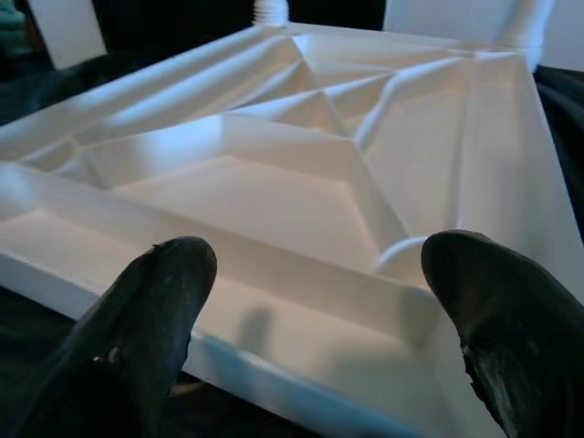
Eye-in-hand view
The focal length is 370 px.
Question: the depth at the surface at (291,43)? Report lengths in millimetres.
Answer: around 381 millimetres

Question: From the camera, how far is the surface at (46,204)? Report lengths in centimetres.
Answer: around 18.2 centimetres

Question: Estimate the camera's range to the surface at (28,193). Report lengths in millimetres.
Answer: around 182 millimetres

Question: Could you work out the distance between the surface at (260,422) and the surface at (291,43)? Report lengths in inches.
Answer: around 14.1 inches

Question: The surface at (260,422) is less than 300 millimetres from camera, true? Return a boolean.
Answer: true

